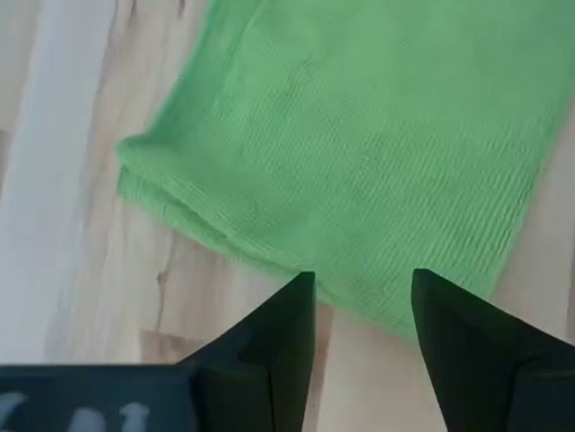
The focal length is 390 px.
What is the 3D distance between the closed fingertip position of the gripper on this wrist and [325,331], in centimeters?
5.5

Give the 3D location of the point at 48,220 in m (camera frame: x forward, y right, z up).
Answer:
(0.198, -0.115, -0.002)

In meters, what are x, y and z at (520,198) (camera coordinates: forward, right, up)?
(0.139, 0.089, 0.007)

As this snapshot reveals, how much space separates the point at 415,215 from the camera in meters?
0.148

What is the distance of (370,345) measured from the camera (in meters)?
0.150

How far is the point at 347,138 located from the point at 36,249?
158mm

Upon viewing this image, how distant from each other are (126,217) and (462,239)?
0.485 ft

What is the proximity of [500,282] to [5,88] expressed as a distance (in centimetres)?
25.6

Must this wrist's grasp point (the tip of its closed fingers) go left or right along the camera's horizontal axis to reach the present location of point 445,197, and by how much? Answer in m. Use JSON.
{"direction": "right", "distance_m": 0.041}

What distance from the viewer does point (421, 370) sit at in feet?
0.471

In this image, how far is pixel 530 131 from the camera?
0.140 m

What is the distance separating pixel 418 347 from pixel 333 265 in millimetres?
45

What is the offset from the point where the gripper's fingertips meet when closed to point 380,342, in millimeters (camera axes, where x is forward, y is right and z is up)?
(41, 16, -29)

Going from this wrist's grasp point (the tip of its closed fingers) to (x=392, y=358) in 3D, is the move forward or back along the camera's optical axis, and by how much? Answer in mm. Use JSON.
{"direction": "forward", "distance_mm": 39}

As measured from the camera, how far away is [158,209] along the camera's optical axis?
0.177 metres

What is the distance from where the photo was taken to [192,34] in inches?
7.46

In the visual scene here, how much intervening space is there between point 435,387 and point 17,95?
0.777 feet

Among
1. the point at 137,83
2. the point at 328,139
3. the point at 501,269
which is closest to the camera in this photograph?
the point at 501,269

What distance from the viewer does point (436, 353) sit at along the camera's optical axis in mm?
84

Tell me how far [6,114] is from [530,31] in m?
0.251

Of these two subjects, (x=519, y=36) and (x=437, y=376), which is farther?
(x=519, y=36)

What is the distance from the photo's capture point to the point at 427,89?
15.2cm

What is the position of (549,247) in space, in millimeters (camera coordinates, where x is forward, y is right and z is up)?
(136, 98, -12)

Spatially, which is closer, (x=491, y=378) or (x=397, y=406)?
(x=491, y=378)

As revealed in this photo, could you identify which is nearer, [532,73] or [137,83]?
[532,73]

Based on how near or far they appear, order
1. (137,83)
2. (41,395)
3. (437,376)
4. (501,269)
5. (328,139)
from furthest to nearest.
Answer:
(137,83) > (328,139) > (501,269) > (437,376) > (41,395)

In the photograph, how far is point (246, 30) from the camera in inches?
7.05
